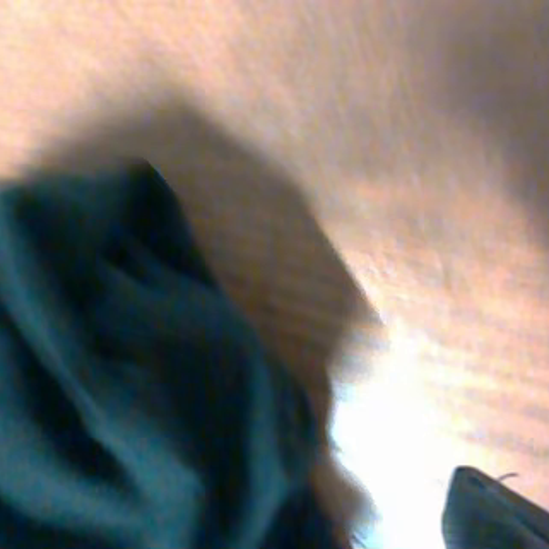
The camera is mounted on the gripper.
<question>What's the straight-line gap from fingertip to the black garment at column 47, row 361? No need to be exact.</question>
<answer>3 inches</answer>
